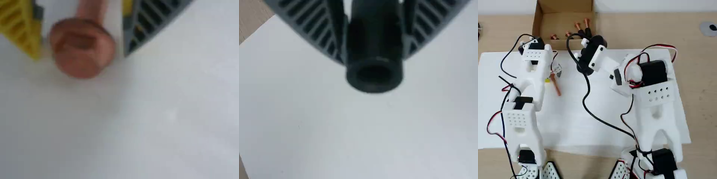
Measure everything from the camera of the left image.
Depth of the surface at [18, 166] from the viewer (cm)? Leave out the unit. 15.6
